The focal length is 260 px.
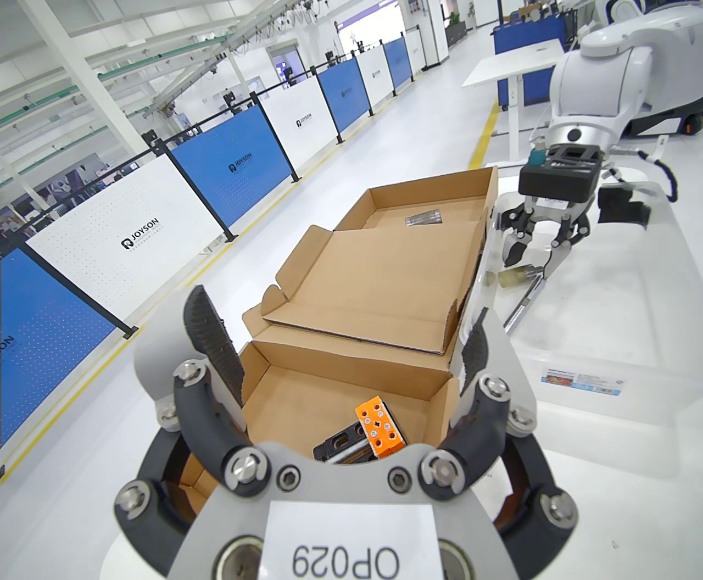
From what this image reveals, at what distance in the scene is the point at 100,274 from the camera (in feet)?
7.248

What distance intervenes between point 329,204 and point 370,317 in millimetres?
2600

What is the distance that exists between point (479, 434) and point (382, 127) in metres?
4.925

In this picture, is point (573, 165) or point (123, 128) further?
point (123, 128)

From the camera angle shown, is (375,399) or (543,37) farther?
(543,37)

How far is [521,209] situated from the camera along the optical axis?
357 millimetres

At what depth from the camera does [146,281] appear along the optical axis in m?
2.511

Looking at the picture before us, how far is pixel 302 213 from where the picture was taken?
2864 millimetres

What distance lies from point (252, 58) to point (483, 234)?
609.9 centimetres

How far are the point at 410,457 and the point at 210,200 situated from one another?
132.98 inches

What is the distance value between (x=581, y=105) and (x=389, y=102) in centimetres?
639.0

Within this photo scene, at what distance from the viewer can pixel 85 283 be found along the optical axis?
2.130m

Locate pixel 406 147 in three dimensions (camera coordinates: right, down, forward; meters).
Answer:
(0.778, -1.782, 3.111)

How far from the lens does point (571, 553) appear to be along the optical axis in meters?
0.183

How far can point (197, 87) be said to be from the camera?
164.58 inches

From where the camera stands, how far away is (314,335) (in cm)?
39.1

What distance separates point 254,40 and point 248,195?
136.72 inches

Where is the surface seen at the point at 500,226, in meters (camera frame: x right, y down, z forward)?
(0.240, -0.105, 0.390)

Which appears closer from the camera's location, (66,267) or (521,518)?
(521,518)

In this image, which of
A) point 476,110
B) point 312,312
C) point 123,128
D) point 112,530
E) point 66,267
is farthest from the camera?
point 476,110

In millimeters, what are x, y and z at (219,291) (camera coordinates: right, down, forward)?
(-1072, -38, 2315)

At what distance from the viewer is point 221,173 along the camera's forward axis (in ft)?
9.654

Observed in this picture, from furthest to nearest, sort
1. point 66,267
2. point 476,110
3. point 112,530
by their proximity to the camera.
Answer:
1. point 476,110
2. point 66,267
3. point 112,530
